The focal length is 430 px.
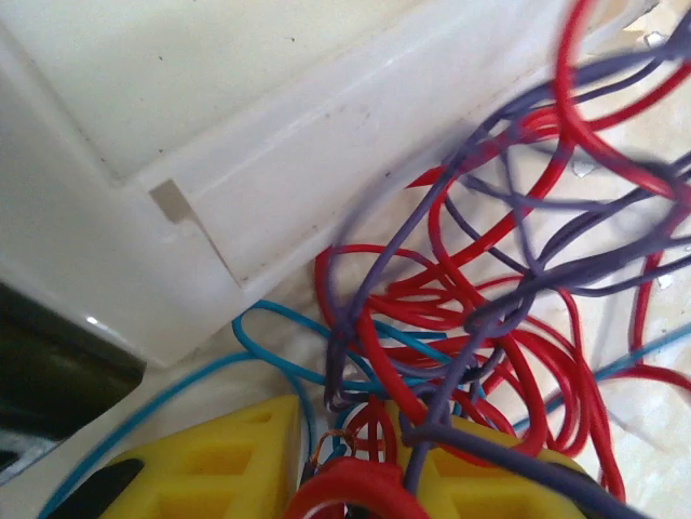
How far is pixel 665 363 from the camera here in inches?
5.81

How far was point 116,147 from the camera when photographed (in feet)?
0.267

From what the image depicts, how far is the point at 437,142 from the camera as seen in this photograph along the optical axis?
0.070 m

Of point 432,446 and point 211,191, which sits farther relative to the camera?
point 432,446

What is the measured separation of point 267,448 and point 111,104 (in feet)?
0.225

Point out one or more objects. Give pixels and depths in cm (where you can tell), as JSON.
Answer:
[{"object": "white bin", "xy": [270, 183], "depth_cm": 5.1}, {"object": "tangled cables", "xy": [486, 304]}]

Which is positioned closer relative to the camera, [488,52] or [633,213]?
[488,52]

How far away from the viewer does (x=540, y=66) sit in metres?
0.079

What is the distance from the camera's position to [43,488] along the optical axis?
81mm

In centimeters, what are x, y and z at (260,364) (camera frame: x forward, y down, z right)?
(9.5, 2.3, -1.7)

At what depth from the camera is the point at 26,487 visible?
0.080 metres

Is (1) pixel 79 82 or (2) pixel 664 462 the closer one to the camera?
(1) pixel 79 82

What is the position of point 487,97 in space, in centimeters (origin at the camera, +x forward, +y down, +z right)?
(7.3, -2.8, 2.6)

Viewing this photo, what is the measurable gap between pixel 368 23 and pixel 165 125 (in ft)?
0.170

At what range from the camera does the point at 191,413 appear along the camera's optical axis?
0.296 feet

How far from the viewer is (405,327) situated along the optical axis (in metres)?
0.106

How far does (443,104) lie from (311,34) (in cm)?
4.3

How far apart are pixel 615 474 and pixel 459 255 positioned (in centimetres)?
9.2
